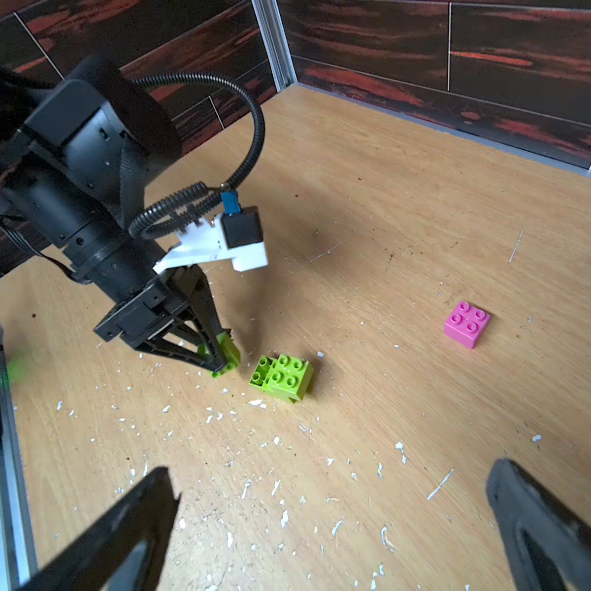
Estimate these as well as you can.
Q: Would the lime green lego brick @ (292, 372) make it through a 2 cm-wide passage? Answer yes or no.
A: No
